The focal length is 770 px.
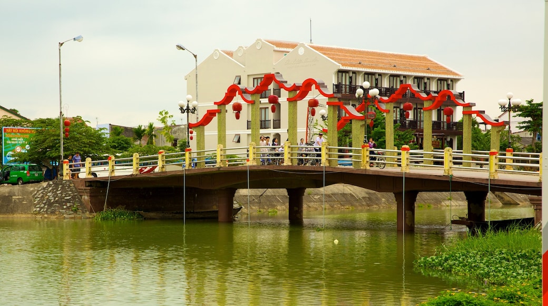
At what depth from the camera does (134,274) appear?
844 inches

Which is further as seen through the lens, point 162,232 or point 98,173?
point 98,173

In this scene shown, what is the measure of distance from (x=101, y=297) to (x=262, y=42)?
175ft

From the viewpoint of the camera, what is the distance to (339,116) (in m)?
64.9

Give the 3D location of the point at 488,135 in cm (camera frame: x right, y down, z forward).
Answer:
(1804, -144, 6438)

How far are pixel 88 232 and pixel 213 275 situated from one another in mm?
13633

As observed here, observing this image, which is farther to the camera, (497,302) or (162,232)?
(162,232)

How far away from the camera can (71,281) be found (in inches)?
787

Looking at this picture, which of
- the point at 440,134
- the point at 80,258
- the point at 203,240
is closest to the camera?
the point at 80,258

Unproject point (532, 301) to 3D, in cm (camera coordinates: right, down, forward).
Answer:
(438, 251, 1298)

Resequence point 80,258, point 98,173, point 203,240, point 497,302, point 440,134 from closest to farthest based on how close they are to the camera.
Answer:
point 497,302 < point 80,258 < point 203,240 < point 98,173 < point 440,134

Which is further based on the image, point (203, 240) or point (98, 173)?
point (98, 173)

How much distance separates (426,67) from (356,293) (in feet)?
181

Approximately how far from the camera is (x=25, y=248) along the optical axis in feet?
88.6

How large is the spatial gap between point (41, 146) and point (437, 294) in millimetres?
36166

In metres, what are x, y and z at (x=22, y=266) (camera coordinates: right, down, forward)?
(-7.47, 3.38, 22.78)

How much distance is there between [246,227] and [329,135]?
20.2 ft

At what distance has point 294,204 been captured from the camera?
40031 mm

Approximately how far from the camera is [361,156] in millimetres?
31766

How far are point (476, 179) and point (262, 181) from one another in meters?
12.1

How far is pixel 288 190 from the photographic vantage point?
133 feet

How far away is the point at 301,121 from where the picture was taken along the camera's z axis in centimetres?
6762

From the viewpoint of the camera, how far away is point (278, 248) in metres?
27.0
